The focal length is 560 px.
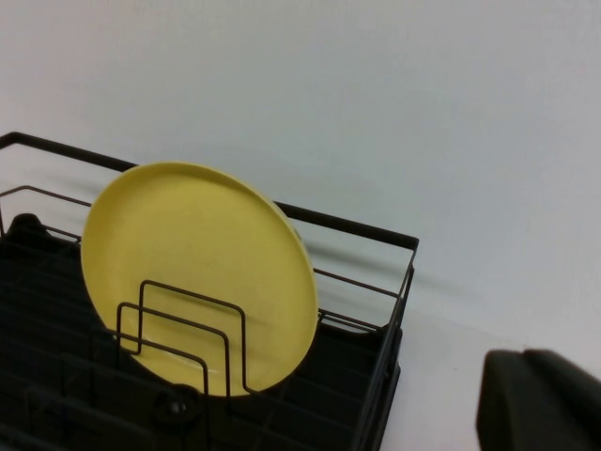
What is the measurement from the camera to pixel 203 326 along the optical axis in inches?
18.21

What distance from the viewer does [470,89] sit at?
481mm

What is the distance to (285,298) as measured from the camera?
44.5 cm

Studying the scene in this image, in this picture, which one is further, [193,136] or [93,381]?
[193,136]

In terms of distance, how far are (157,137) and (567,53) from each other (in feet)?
1.333

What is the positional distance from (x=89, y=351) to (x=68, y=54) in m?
0.335

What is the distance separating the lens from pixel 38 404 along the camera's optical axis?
41.0cm

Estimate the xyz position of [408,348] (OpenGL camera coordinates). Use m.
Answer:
(0.109, -0.109, -0.533)

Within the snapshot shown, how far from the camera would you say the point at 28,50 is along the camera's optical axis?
62.2 cm

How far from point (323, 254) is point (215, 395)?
215 millimetres

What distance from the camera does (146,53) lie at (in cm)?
57.5

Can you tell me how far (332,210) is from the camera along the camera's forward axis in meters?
0.587

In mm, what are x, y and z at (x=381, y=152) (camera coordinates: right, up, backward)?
(85, 76, -537)

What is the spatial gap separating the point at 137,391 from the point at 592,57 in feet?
1.431

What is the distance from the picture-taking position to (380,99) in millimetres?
513
